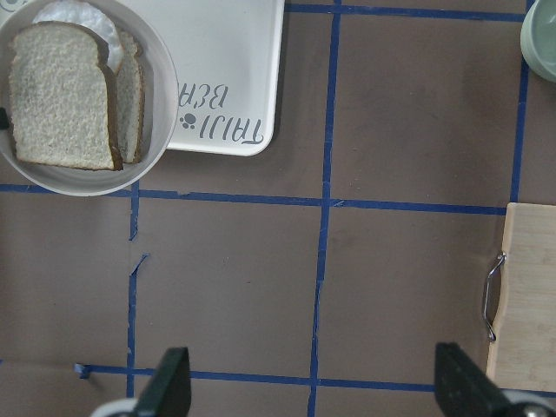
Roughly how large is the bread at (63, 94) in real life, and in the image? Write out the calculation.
Physical span ≈ 13.1 cm
Edges: (57, 21), (69, 166)
Span in pixels = √((69 - 57)² + (166 - 21)²) = 145 px
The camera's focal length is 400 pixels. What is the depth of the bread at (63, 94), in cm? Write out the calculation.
Depth = focal length × physical span / span in pixels = 400 × 13.1 / 145 = 36.1 cm
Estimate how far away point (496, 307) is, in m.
0.514
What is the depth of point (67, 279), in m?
0.520
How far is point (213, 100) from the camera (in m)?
0.501
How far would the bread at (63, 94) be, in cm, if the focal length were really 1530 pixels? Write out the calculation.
Depth = focal length × physical span / span in pixels = 1530 × 13.1 / 145 = 138.2 cm
